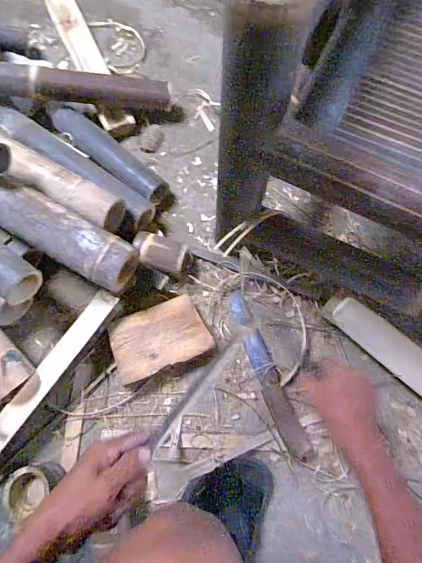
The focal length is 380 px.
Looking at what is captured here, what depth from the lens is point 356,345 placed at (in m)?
0.687

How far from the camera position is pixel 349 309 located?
0.686 m

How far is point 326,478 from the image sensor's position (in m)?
0.626

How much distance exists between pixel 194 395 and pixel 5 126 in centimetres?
64.4

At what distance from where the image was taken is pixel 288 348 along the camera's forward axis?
0.688 metres

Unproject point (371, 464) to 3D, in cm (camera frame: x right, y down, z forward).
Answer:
(27.2, 31.0, 63.7)

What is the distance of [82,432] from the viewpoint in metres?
0.644

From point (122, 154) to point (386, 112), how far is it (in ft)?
2.018

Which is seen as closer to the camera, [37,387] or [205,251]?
[37,387]

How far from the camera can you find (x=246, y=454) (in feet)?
2.036

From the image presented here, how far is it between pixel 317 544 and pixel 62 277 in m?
0.633

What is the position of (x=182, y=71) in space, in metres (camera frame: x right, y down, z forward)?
(-0.068, -0.497, 0.890)

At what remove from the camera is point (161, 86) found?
792mm

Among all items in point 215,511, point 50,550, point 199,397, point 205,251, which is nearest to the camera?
point 50,550

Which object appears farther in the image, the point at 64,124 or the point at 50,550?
the point at 64,124

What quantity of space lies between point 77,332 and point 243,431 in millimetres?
335

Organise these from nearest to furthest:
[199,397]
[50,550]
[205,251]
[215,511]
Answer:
1. [50,550]
2. [215,511]
3. [199,397]
4. [205,251]

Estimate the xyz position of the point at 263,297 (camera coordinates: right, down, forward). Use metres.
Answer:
(0.101, 0.031, 0.718)

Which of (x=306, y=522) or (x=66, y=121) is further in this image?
(x=66, y=121)

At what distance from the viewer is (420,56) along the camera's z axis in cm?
75.9

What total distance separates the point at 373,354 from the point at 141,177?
54.5cm

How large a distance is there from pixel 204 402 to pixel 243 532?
0.202 metres

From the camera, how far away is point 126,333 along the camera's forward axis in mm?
654
